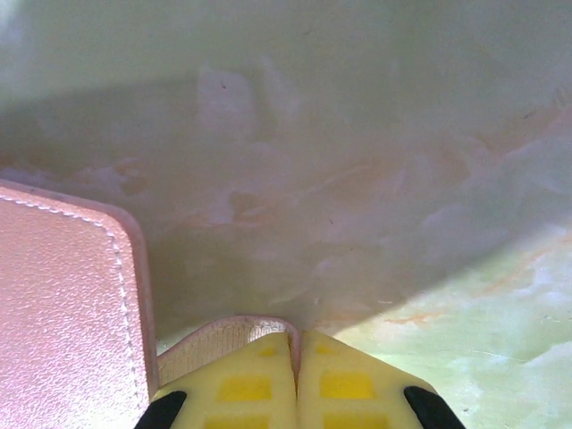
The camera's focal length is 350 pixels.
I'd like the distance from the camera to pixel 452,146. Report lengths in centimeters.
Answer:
7.8
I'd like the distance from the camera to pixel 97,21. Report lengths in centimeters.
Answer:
7.7
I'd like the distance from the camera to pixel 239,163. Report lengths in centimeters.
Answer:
8.4
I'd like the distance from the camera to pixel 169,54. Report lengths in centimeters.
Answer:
7.8
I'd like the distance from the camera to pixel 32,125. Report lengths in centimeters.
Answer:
8.6
